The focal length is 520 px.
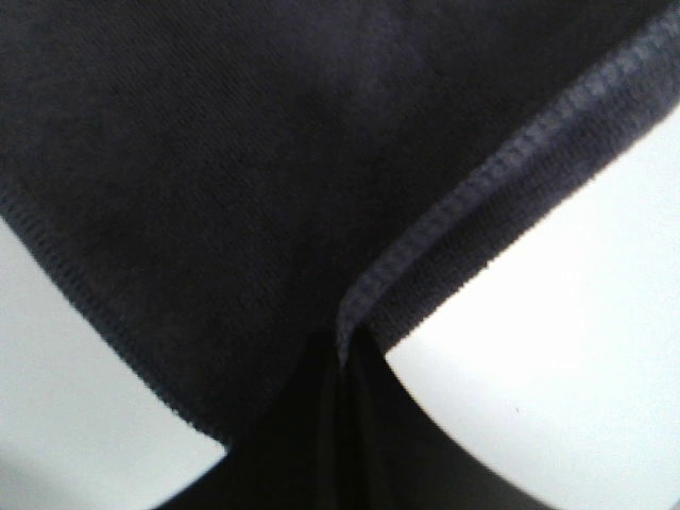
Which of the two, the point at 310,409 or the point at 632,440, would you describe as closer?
the point at 310,409

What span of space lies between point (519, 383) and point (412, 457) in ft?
0.577

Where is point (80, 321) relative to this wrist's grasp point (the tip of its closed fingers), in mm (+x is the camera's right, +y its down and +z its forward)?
(-92, 0, 68)

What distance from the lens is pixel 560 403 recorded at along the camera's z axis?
236mm

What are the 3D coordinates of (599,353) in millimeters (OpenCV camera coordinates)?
(114, 53, 231)

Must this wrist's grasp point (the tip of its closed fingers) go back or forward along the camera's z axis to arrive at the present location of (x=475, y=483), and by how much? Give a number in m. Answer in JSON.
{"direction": "back", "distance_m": 0.057}

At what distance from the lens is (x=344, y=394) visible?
3.95 inches

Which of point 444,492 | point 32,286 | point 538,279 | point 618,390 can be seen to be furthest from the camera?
point 618,390

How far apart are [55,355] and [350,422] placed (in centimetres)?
14.1

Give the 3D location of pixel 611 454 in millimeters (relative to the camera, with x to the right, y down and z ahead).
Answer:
(129, 105, 250)

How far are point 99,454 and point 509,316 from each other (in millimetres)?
172

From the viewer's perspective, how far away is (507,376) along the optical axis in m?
0.227

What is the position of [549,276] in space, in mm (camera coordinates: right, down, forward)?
(86, 18, 215)

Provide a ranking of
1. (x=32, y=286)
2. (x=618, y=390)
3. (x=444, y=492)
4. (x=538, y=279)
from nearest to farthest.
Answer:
(x=444, y=492), (x=32, y=286), (x=538, y=279), (x=618, y=390)

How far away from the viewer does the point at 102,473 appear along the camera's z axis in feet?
0.686

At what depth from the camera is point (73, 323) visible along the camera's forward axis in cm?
18.9

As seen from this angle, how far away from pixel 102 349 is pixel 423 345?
0.123m

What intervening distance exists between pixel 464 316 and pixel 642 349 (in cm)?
8.7

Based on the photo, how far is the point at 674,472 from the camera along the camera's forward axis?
26.1 cm

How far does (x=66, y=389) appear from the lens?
0.643 ft

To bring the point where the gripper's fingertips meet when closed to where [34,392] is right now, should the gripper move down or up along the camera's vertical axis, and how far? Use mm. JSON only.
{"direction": "down", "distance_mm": 27}

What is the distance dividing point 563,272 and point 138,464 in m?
0.188

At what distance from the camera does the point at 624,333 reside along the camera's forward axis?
0.230m

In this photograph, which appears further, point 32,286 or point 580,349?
point 580,349

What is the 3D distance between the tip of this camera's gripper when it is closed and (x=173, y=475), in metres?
0.133

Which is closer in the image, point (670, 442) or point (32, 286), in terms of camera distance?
point (32, 286)

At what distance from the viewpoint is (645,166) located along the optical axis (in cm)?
20.7
